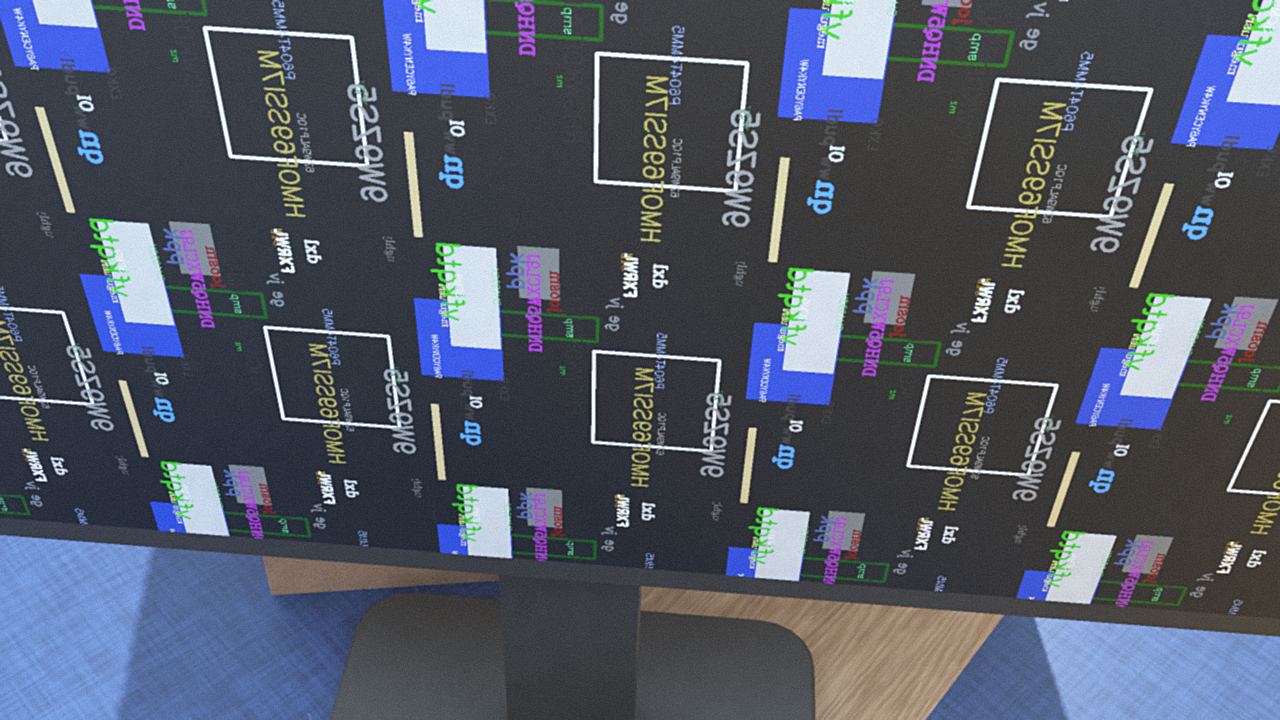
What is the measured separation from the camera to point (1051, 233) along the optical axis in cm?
39.5

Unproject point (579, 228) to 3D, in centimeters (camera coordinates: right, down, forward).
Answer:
(-1.8, -3.9, 40.7)

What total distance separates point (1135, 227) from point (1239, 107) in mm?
44

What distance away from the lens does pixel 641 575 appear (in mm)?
513

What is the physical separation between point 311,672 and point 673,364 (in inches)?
11.93

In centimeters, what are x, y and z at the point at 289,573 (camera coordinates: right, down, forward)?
(-17.2, 10.5, 67.1)

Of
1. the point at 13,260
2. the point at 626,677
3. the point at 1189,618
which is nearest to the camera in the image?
the point at 13,260

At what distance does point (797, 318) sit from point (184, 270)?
0.631ft

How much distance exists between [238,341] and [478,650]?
0.251 metres

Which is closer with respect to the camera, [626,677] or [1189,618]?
[1189,618]

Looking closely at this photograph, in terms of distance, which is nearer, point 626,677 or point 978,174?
point 978,174

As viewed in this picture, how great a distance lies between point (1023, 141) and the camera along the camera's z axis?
0.376 m

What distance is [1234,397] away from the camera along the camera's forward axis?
0.432 m

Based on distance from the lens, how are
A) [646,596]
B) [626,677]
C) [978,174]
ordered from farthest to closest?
[646,596] → [626,677] → [978,174]

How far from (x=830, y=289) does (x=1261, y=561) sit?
0.196 m

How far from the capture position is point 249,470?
0.490m

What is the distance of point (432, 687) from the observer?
0.631 m

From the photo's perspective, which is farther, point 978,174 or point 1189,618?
point 1189,618

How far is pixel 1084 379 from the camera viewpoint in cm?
43.1

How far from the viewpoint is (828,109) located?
14.72 inches

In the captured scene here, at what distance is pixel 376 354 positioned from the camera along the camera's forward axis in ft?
1.468

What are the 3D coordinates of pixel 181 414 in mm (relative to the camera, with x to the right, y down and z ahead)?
(-158, 19, 473)

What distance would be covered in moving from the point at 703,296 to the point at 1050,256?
103 millimetres
